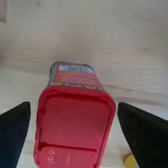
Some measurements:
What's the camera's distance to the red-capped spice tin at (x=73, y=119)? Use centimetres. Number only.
9.1
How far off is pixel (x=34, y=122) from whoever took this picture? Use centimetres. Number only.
18.4
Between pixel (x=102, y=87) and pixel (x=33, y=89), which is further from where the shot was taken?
pixel (x=33, y=89)
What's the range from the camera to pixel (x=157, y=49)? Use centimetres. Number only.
16.8
